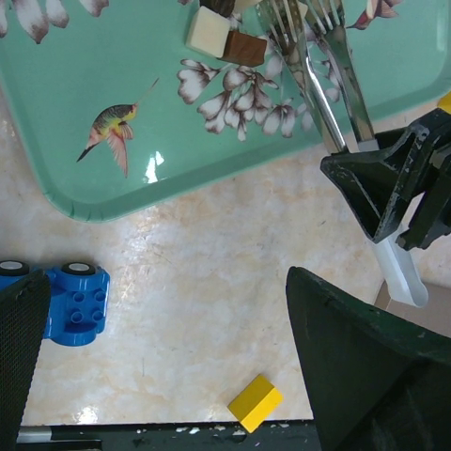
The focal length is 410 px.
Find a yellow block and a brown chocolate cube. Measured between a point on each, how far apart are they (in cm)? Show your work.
Yellow block: at (259, 398), depth ~ 41.2 cm
Brown chocolate cube: at (245, 47), depth ~ 30.6 cm
Gap in the image plane ~ 31.3 cm
Depth gap = 41.2 - 30.6 = 10.6 cm
Straight-line distance = sqrt(gap in the image plane**2 + depth gap**2) = sqrt(31.3**2 + 10.6**2) = 33.0 cm
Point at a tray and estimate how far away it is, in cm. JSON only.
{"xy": [80, 66], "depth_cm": 27.5}
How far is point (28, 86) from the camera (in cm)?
26.6
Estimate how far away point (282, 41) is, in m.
0.32
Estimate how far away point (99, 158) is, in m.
0.30
